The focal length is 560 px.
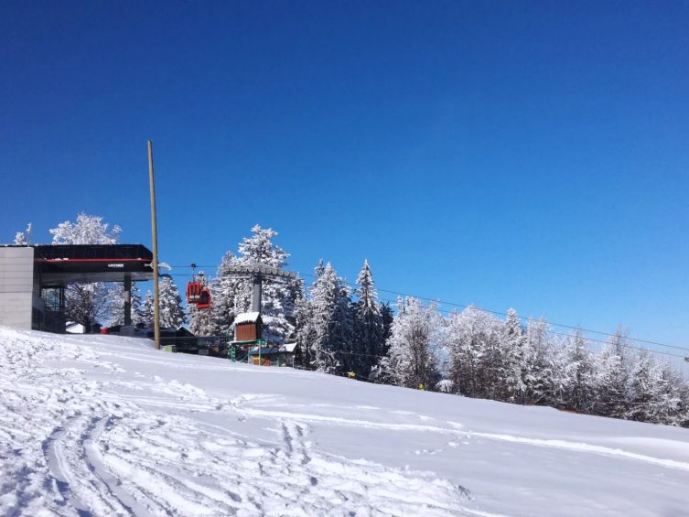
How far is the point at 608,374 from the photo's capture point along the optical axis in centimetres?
5319

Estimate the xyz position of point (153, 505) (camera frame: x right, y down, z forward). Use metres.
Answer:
(-1.84, 2.40, 5.52)

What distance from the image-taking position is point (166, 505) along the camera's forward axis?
5568 millimetres

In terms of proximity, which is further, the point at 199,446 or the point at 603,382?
the point at 603,382

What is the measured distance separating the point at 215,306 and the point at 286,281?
11.4 metres

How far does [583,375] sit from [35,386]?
2026 inches

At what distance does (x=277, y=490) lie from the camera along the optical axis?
6.39 meters

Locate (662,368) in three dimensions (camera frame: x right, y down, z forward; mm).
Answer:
(32138, 11135, 54254)

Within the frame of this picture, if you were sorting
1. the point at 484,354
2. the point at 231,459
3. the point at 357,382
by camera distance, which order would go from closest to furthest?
the point at 231,459, the point at 357,382, the point at 484,354

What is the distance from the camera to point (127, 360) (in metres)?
21.3

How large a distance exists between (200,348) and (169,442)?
1295 inches

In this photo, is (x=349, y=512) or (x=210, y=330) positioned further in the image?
(x=210, y=330)

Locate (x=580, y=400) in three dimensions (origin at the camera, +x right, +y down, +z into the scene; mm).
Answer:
(23472, 14115, 53799)

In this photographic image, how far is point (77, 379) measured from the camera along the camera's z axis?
15.6m

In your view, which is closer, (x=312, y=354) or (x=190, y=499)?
(x=190, y=499)

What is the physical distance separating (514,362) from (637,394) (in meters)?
12.8

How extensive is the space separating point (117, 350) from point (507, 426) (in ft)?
60.0

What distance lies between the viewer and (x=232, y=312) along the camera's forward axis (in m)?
55.4

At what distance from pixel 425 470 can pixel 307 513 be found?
271cm

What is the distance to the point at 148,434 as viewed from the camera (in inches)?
355

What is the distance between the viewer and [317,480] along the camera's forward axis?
22.9ft

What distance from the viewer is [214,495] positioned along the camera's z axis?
6014 millimetres

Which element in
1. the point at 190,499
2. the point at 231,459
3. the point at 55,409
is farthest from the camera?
the point at 55,409
